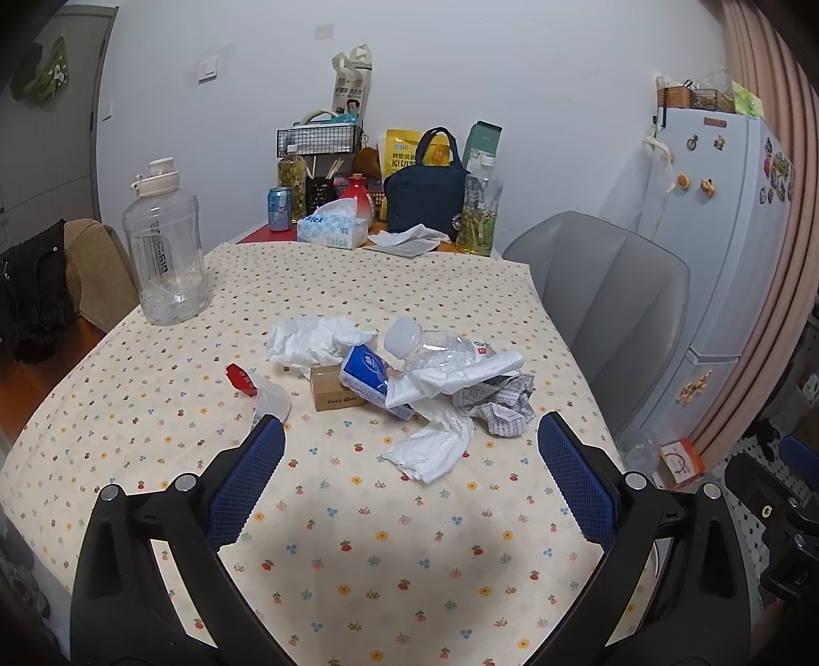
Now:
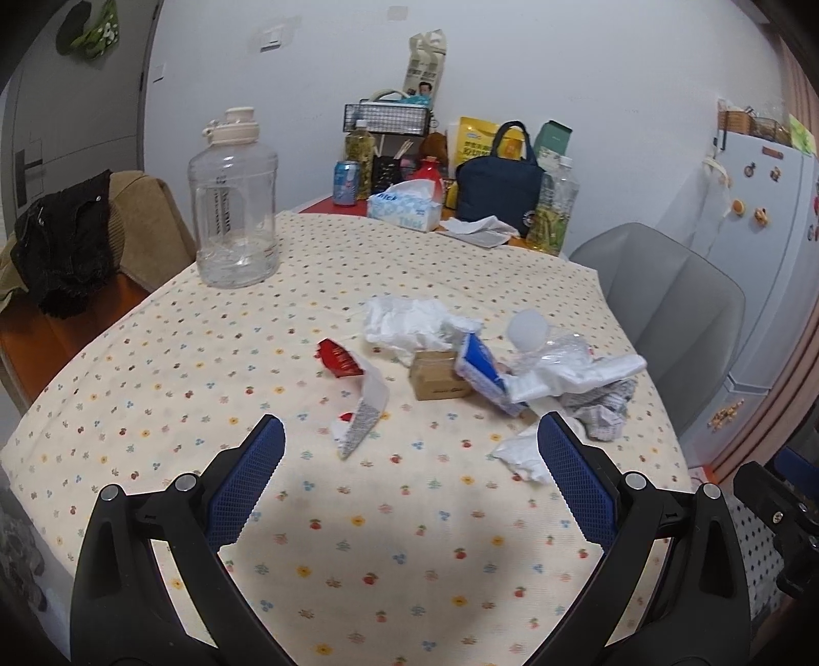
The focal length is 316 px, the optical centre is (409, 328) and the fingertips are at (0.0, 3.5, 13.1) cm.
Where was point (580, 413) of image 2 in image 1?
[474, 412]
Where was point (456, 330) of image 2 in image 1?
[342, 344]
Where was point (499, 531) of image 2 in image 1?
[385, 527]
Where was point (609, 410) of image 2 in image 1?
[503, 407]
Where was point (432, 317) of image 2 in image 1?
[336, 333]
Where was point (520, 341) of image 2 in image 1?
[395, 348]
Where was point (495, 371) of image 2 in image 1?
[384, 378]
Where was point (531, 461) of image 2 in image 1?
[413, 460]
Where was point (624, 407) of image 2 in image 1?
[524, 401]
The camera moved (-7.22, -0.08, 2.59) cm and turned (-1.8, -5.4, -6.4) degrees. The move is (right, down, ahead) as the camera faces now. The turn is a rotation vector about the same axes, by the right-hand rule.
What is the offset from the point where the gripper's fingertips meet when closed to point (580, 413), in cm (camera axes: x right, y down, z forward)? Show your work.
In image 1: (474, 412)
Lens distortion: too large to triangulate
Estimated depth ≈ 23.3 cm
Right of the camera ≈ 14.6 cm
Down from the camera ≈ 7.3 cm
Offset = (right, down, depth) − fingertips = (14.6, 7.3, 23.3) − (0.0, 3.5, 13.1) = (14.6, 3.8, 10.2) cm
Would the fingertips close on that exact spot? no
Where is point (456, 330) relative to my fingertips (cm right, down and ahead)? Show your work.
In image 1: (342, 344)
Lens distortion: small
Corrected for the turn = (342, 344) rotated by (1.8, 5.4, 6.4) degrees = (372, 328)
Parallax in x = 372 − 456 = -84 px
Pixels from centre = 372 − 409 = -37 px
Depth = (focal length × move right − pixels from centre × move ahead) / parallax = (316 × (-7.22) − (-37) × 2.59) / (-84) = (-2281.52 − (-95.83)) / (-84) = -2185.69 / (-84) = 26.0 cm
Right of the camera = (x − centre x) × depth / focal length = (456 − 409) × 26.0 / 316 = 3.9 cm
Down from the camera = (y − centre y) × depth / focal length = (330 − 328) × 26.0 / 316 = 0.2 cm
Offset = (right, down, depth) − fingertips = (3.9, 0.2, 26.0) − (0.0, 3.5, 13.1) = (3.9, -3.3, 12.9) cm
Would the fingertips close on that exact spot? no
